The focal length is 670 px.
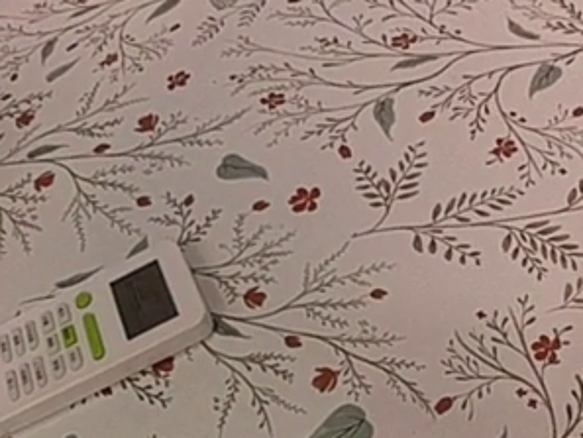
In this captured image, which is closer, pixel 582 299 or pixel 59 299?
pixel 582 299

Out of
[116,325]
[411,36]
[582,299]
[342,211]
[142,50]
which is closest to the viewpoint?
[582,299]

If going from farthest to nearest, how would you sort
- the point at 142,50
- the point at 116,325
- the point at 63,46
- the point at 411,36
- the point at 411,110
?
the point at 63,46 > the point at 142,50 > the point at 411,36 > the point at 411,110 > the point at 116,325

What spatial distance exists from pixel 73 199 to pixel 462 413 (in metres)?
0.25

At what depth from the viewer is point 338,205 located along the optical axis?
33.7cm

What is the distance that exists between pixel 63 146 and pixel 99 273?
130mm

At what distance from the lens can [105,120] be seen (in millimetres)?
422

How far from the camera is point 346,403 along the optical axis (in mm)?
273

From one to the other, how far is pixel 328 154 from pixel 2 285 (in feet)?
0.65

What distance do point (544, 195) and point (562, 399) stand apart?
0.10 metres

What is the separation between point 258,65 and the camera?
0.42 meters

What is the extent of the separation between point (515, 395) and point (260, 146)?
0.637 ft

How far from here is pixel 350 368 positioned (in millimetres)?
282

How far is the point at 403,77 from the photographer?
1.258 feet

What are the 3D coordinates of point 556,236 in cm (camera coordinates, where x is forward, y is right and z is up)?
(29.9, 12.5, -0.6)

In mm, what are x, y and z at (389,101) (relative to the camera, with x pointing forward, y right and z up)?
(375, 56, 67)

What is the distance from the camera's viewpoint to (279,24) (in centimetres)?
44.2

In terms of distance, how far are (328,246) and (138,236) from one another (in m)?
0.10

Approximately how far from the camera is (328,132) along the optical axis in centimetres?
36.9

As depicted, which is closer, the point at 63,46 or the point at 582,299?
the point at 582,299

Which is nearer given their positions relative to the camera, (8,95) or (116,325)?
(116,325)

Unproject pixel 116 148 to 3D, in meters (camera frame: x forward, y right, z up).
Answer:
(0.403, -0.107, 0.045)

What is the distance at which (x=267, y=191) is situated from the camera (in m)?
0.35
